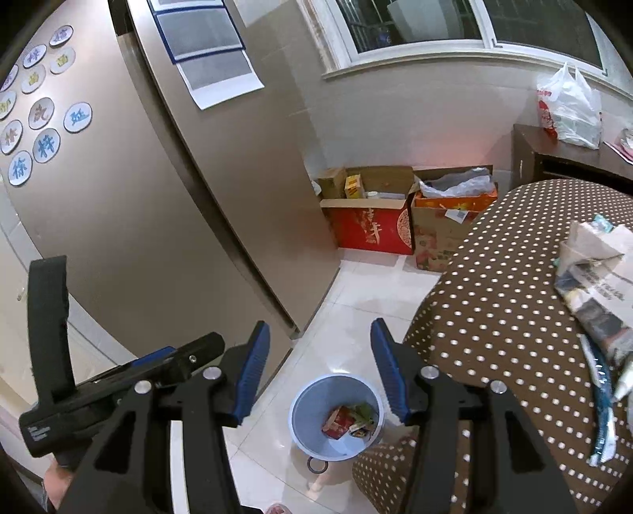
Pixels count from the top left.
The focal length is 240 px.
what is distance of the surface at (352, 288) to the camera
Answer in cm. Somewhere near 115.8 cm.
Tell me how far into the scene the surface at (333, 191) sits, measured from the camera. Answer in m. The camera is 1.174 m from the surface at (333, 191).
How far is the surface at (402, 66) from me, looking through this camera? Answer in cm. About 72.7 cm.
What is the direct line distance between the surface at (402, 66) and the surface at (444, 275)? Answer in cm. About 103.1 cm.
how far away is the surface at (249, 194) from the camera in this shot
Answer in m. 0.721 m from the camera.
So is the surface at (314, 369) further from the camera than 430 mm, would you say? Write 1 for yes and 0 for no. 1
